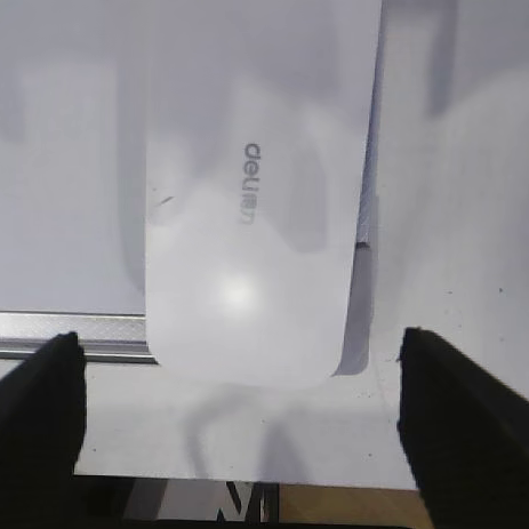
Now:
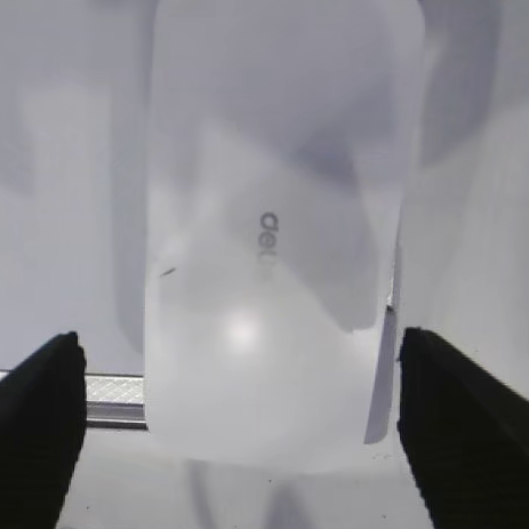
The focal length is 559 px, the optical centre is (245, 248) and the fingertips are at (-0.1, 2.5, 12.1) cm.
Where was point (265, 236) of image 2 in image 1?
[249, 165]
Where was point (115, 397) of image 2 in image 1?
[121, 335]
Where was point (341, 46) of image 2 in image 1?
out of view
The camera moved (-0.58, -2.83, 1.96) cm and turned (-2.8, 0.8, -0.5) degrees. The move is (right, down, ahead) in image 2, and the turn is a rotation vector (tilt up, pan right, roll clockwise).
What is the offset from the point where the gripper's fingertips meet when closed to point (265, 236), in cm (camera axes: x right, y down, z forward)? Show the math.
Same point in image 1: (249, 165)
Lens distortion: small
With the camera's turn undone = (249, 165) rotated by (2.8, -0.8, 0.5) degrees = (242, 137)
Disparity in y = 137 - 236 = -99 px
Pixels from centre = 137 - 248 = -111 px
Depth = (focal length * move down - pixels from centre * move ahead) / disparity = (559 * (-2.83) - (-111) * 1.96) / (-99) = (-1581.97 - (-217.56)) / (-99) = -1364.41 / (-99) = 13.8 cm
Right of the camera = (x - centre x) * depth / focal length = (265 - 245) * 13.8 / 559 = 0.5 cm
Down from the camera = (y - centre y) * depth / focal length = (236 - 248) * 13.8 / 559 = -0.3 cm
From the fingertips = (right, down, depth) - fingertips = (0.5, -0.3, 13.8) - (-0.1, 2.5, 12.1) = (0.6, -2.8, 1.7) cm
If I closed now, would that point be between the fingertips? no
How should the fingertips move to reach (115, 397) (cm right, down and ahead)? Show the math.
Same point in image 1: (121, 335)
Lens distortion: small
With the camera's turn undone = (121, 335) rotated by (2.8, -0.8, 0.5) degrees = (113, 306)
Disparity in y = 306 - 397 = -91 px
Pixels from centre = 306 - 248 = 58 px
Depth = (focal length * move down - pixels from centre * move ahead) / disparity = (559 * (-2.83) - 58 * 1.96) / (-91) = (-1581.97 - 113.68) / (-91) = -1695.65 / (-91) = 18.6 cm
Right of the camera = (x - centre x) * depth / focal length = (115 - 245) * 18.6 / 559 = -4.3 cm
Down from the camera = (y - centre y) * depth / focal length = (397 - 248) * 18.6 / 559 = 5.0 cm
From the fingertips = (right, down, depth) - fingertips = (-4.3, 5.0, 18.6) - (-0.1, 2.5, 12.1) = (-4.2, 2.5, 6.5) cm
If I closed now, would that point be between the fingertips? no
